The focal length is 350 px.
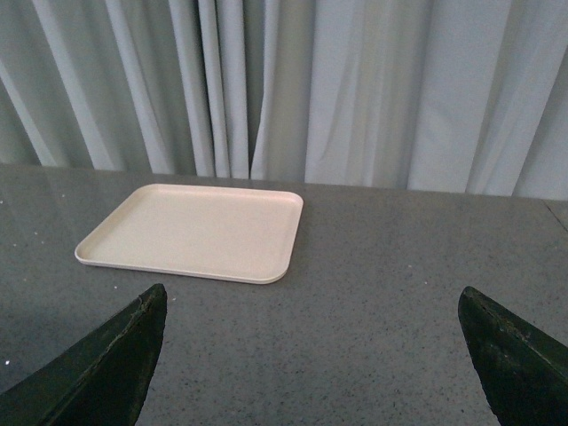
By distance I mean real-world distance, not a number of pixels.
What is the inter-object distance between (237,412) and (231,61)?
50.2 centimetres

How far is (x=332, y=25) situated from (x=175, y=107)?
32.9 centimetres

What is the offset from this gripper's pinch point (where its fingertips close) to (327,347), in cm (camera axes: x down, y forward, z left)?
(11.4, 27.0, -3.8)

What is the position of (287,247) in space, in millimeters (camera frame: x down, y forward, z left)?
(43, 507, -5)

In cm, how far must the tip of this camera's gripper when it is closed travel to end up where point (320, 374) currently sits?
27.9

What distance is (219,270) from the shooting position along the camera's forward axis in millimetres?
475

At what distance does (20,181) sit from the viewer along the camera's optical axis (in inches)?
28.22

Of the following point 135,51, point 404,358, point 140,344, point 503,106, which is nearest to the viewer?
point 140,344

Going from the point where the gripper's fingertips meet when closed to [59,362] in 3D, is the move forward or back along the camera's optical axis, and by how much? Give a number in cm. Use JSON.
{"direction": "back", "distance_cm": 3.3}

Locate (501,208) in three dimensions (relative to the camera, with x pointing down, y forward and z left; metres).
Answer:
(-0.016, 0.599, -0.372)

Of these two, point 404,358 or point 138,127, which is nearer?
point 404,358

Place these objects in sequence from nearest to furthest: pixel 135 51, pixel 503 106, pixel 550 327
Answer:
pixel 550 327
pixel 503 106
pixel 135 51

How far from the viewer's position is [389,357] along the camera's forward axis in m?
0.359

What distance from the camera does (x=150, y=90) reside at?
638mm

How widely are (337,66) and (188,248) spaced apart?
35.6 centimetres

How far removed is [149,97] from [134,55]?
0.073 m

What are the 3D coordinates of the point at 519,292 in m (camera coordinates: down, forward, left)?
(0.093, 0.432, -0.290)

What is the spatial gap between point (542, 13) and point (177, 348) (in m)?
0.606

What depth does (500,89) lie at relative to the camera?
525 millimetres

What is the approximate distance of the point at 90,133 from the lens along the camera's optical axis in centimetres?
70.8

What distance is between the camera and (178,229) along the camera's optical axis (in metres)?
0.562

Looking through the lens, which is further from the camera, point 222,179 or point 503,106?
point 222,179

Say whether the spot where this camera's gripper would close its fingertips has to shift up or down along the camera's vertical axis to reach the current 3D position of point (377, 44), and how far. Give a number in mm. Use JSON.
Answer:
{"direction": "up", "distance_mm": 279}

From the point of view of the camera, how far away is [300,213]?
1.892 feet

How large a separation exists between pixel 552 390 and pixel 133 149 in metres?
0.792

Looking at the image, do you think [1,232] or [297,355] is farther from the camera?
[1,232]

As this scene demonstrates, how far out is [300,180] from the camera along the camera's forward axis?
706mm
